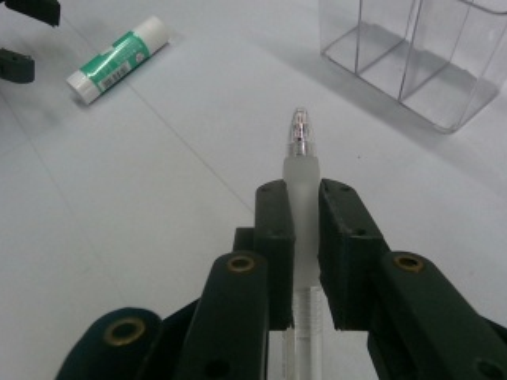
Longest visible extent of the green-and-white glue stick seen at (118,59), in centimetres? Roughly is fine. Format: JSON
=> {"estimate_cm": 10}
